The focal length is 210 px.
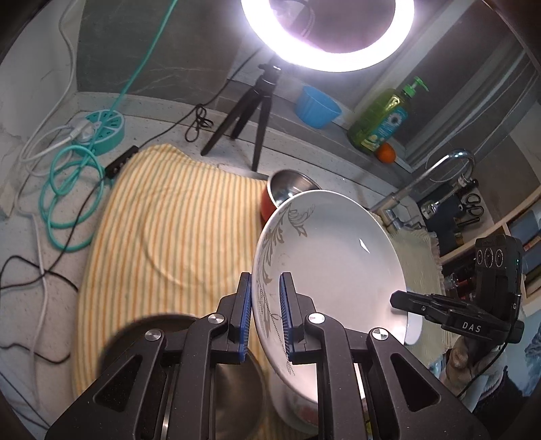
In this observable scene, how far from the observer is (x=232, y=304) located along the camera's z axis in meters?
0.091

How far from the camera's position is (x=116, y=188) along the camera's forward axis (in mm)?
220

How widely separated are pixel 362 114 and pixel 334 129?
94mm

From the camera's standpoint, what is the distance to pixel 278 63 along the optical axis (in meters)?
0.238

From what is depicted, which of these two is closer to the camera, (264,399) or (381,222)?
(264,399)

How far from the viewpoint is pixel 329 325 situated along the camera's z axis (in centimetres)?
7.5

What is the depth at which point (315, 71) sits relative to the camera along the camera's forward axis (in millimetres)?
419

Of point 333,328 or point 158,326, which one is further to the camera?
point 158,326

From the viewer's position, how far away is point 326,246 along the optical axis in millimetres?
181

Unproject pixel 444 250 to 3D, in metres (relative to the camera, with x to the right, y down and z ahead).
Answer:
(0.649, 0.094, 0.550)

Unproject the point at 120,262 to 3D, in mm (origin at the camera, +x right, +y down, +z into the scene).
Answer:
(-166, 43, 192)

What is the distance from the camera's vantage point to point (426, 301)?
0.153 meters

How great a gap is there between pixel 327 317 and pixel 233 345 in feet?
0.131

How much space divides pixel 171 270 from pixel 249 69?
0.467 metres

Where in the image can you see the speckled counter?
[210, 135]

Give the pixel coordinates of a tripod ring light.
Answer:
(328, 34)

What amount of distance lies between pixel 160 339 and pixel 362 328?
174 mm

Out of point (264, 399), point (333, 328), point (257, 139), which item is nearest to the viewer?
point (333, 328)

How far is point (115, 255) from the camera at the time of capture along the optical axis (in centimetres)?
19.1
